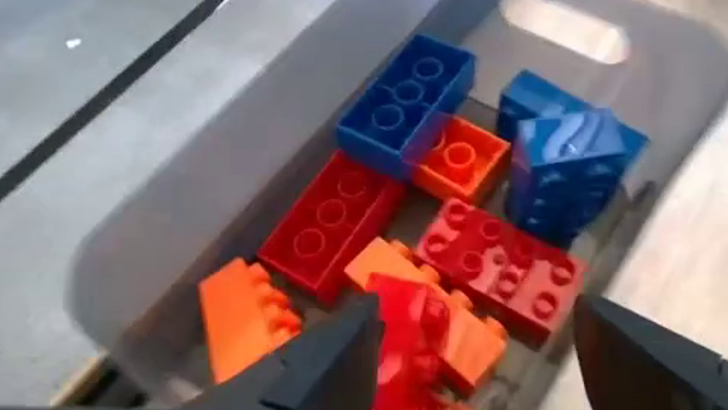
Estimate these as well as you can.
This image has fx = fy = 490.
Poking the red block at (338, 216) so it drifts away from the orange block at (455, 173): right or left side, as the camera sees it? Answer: Right
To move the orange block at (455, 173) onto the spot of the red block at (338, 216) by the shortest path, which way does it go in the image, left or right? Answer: Left
